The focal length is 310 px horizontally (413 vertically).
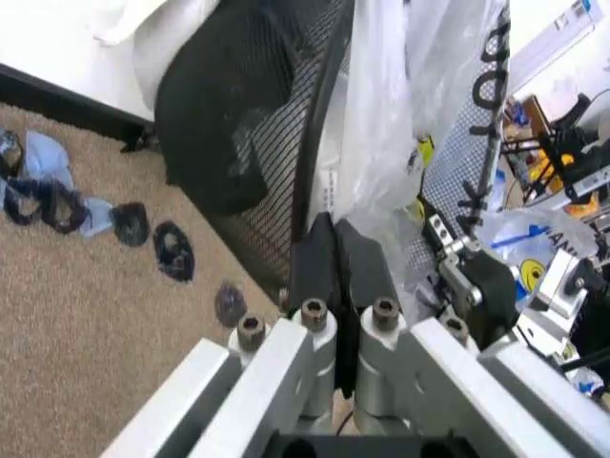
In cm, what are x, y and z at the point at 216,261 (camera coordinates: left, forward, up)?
(16.0, 57.6, -4.3)

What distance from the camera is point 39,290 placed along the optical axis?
0.388 meters

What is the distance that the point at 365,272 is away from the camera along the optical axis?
0.107 m

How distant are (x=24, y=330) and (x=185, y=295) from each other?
0.202 metres

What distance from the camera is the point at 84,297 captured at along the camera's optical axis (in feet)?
1.373

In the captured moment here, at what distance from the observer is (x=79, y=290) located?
1.369 ft

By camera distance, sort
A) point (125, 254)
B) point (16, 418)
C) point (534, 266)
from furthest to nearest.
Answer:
point (534, 266) > point (125, 254) > point (16, 418)

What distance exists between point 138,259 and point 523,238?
0.882 meters

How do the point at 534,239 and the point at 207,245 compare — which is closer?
the point at 207,245

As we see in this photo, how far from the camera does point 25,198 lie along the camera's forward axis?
402mm

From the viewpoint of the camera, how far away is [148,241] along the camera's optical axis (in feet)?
1.641

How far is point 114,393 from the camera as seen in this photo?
0.406 meters

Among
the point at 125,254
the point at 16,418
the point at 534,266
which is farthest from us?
the point at 534,266

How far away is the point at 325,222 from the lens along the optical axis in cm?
13.4

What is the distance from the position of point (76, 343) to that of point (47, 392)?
50mm

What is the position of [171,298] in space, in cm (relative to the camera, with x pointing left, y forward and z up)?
(21.3, 49.7, -8.1)

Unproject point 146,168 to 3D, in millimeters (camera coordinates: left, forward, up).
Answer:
(273, 537, 83)

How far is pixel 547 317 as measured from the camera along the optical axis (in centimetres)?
40.2

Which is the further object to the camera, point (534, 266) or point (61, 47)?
point (534, 266)

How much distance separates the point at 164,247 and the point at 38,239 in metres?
0.163

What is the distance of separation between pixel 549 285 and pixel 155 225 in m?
0.587

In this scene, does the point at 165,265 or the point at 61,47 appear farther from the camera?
the point at 165,265

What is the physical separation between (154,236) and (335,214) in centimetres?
45.4
